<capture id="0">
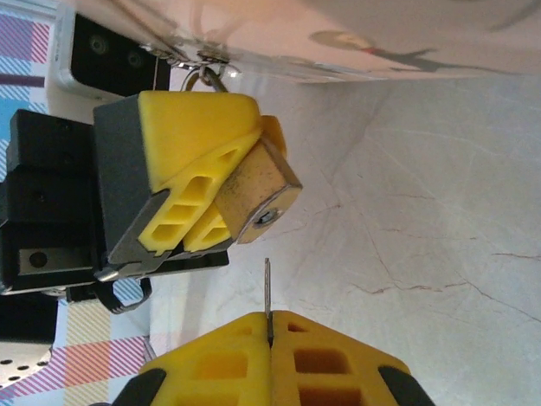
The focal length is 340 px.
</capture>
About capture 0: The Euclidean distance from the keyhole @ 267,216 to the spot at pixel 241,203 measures 1 cm.
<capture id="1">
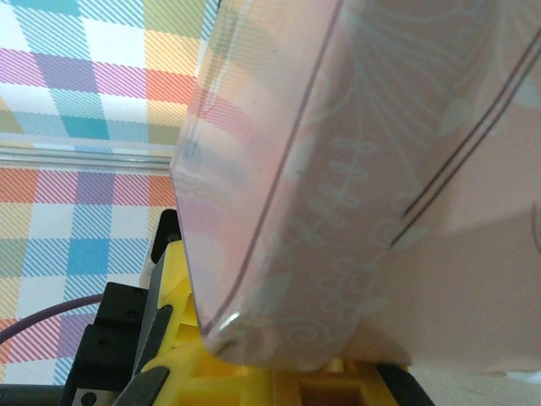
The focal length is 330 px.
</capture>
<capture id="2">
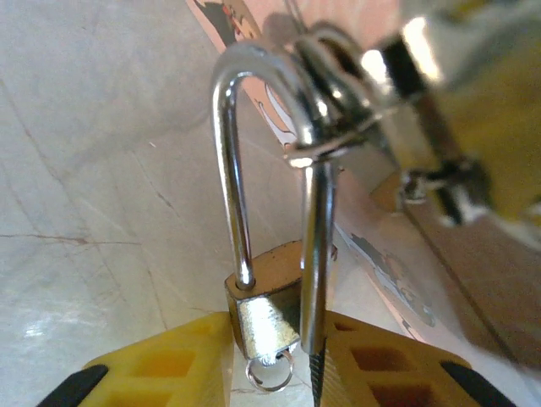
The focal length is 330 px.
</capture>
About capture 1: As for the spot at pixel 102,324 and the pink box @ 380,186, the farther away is the spot at pixel 102,324.
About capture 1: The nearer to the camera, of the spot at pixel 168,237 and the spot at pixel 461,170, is the spot at pixel 461,170.
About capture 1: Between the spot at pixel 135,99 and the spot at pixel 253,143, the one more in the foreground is the spot at pixel 253,143.
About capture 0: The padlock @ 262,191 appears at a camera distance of 11 cm.
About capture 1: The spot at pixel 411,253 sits 6 cm from the camera.
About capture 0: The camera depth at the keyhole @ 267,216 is 11 cm.
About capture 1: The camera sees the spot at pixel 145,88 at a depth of 64 cm.
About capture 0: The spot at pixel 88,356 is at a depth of 75 cm.
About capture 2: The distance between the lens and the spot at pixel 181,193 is 9 cm.
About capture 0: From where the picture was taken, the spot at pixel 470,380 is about 13 cm away.
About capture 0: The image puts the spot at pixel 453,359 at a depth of 14 cm.
